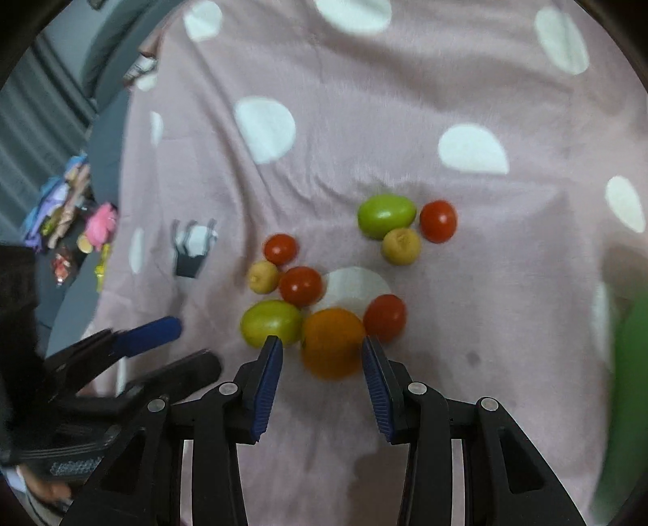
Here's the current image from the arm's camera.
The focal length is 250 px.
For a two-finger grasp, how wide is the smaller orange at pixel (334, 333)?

Measured across, the smaller orange at pixel (334, 333) comes to 0.026m.

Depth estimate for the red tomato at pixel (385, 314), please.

Along the camera's viewing axis, the red tomato at pixel (385, 314) is 0.131m out.

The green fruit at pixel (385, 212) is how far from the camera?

The camera is separated from the green fruit at pixel (385, 212) by 0.162m.

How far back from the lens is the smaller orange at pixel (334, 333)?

The range from the camera to the smaller orange at pixel (334, 333) is 0.107m.

